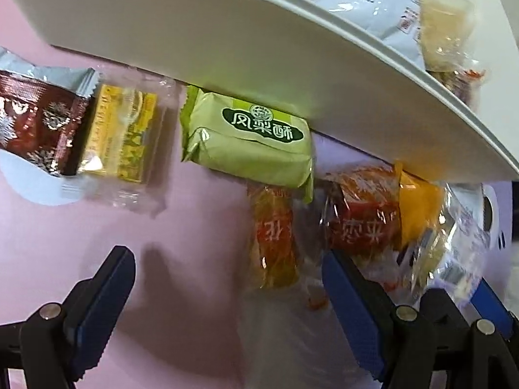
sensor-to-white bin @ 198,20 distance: 8.9 centimeters
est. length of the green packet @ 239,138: 6.1 centimeters
